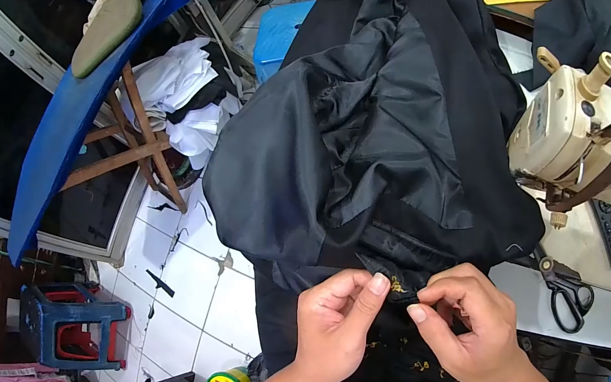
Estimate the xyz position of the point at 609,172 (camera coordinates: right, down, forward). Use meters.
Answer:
(0.169, -0.012, 0.108)

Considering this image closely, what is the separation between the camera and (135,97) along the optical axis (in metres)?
0.841

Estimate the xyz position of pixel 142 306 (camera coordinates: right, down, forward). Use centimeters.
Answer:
(-84.2, 55.8, 130.6)

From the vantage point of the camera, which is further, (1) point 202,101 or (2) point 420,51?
(1) point 202,101

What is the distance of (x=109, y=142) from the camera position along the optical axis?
1300 mm

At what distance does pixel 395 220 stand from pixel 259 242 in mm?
127

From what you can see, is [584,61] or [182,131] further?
[182,131]

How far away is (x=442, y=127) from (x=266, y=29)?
31.40 inches

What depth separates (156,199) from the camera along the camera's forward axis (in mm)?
1449

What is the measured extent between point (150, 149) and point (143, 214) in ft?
1.947

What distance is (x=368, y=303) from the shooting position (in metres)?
0.226

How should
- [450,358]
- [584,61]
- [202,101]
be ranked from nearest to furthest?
[450,358]
[584,61]
[202,101]

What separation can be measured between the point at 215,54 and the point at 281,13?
285 millimetres

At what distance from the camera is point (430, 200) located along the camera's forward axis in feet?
0.801

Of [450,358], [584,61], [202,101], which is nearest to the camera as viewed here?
[450,358]

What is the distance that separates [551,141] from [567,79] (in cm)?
4.9

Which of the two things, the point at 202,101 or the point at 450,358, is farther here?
the point at 202,101

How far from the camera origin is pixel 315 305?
0.233 metres

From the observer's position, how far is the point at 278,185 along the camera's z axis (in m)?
0.268

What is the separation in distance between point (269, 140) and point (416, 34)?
23.2cm

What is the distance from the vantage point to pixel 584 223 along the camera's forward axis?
0.944 ft

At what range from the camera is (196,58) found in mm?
989

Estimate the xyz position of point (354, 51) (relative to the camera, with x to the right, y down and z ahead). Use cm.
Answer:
(5.8, -18.1, 36.5)
